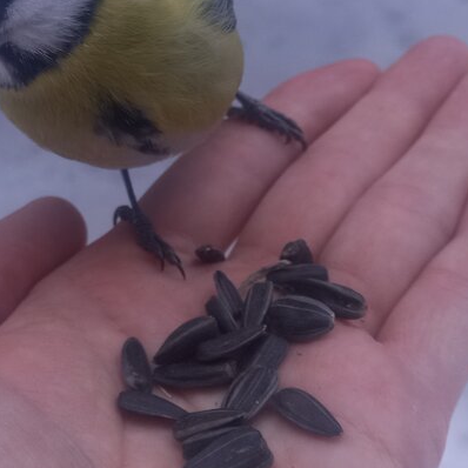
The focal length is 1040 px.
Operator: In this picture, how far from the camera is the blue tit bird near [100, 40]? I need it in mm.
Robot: Somewhere near 176 mm.
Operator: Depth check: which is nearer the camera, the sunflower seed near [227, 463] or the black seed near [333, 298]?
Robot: The sunflower seed is closest.
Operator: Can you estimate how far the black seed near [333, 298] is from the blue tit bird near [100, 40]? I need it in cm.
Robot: approx 6.7 cm
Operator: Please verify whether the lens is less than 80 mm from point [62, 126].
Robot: no
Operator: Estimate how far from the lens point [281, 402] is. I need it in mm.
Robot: 176 mm.
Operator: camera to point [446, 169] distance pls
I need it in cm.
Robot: I'd estimate 23.0 cm.
